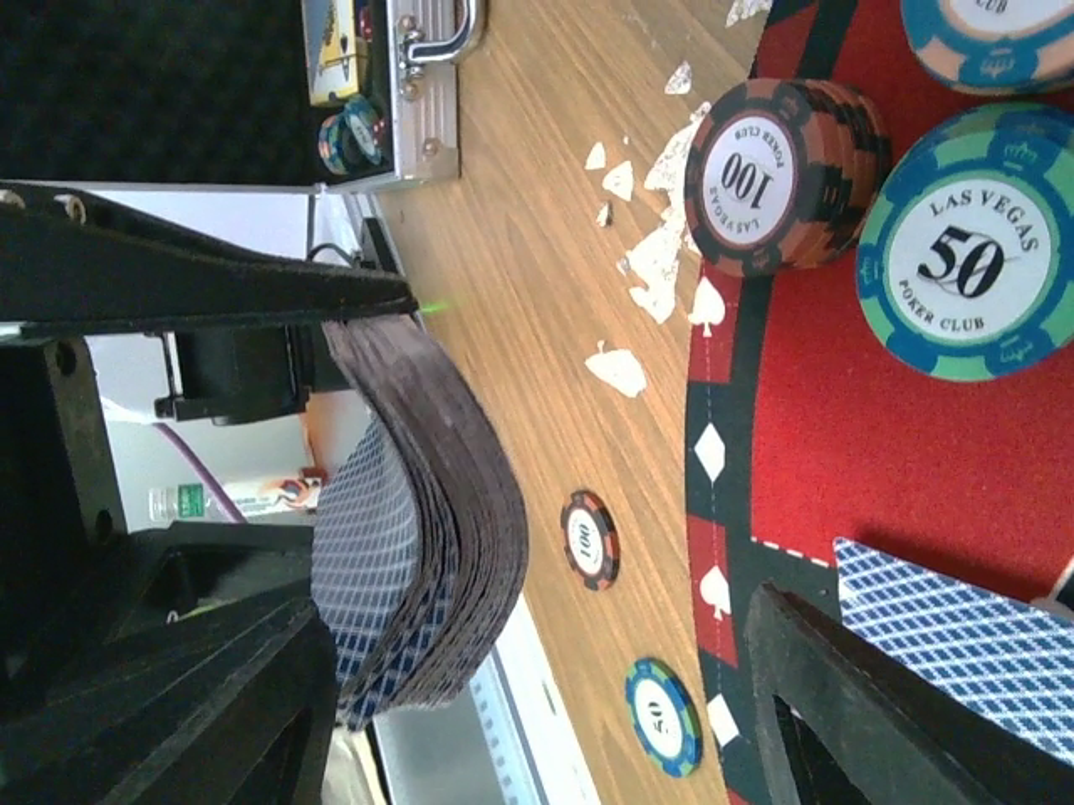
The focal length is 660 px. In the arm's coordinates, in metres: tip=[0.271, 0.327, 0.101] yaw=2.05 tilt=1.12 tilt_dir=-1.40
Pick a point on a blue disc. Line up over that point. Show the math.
Blue disc: pixel (665, 720)
Going straight down, the gripper lands at: (543, 630)
Error right in the image ≈ -0.083 m (measured in the arm's xy plane; from this camera angle, the point appears right of the landing spot)
Error up in the image ≈ -0.100 m
Image right, in the arm's axes = (cos(yaw), sin(yaw)) = (cos(2.05), sin(2.05)) = (-0.461, 0.887)
Image up, in the arm's axes = (-sin(yaw), cos(yaw)) = (-0.887, -0.461)
Move = error right × image right + error up × image up = -0.083 × (-0.461, 0.887) + (-0.100) × (-0.887, -0.461) = (0.127, -0.028) m
Target = tip + move = (0.271, 0.327) + (0.127, -0.028) = (0.398, 0.299) m
Distance to move = √(0.127² + (-0.028)²) = 0.130 m
Lined up to begin with (within 0.02 m)? 0.130 ≥ 0.02, so no
